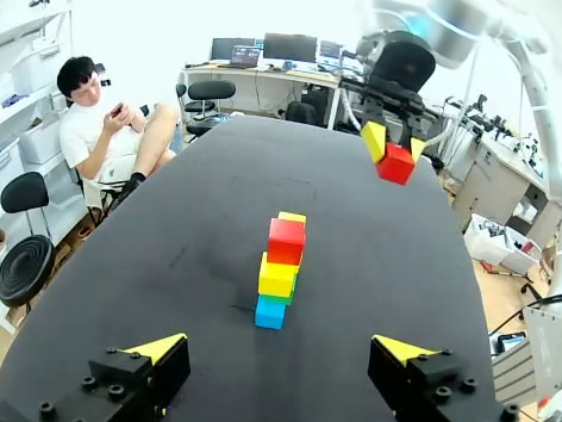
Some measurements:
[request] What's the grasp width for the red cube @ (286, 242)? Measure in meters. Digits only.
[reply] 0.030
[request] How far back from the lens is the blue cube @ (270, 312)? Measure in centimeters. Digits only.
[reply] 26.0
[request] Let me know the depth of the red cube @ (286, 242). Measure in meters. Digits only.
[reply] 0.211
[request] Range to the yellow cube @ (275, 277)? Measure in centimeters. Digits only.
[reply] 22.0
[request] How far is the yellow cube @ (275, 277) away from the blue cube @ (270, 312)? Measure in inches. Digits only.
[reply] 2.3
